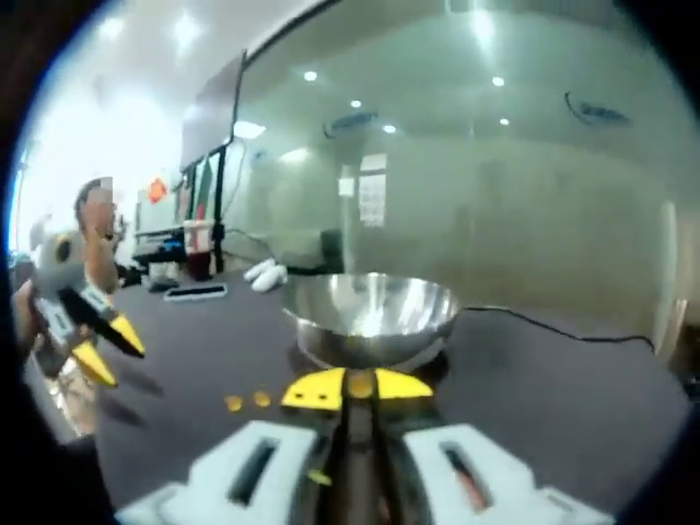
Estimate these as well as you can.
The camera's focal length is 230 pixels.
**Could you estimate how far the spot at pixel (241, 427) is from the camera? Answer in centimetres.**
About 14.2 centimeters

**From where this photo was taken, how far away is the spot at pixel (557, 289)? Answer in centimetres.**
About 39.4 centimeters

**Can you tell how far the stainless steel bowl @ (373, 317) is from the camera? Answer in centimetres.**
About 31.0 centimeters

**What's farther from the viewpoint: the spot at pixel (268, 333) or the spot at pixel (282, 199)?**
The spot at pixel (282, 199)

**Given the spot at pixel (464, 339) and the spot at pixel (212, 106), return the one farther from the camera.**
The spot at pixel (212, 106)

